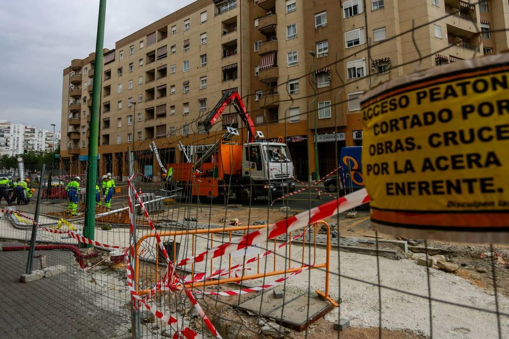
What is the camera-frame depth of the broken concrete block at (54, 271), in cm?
627.0
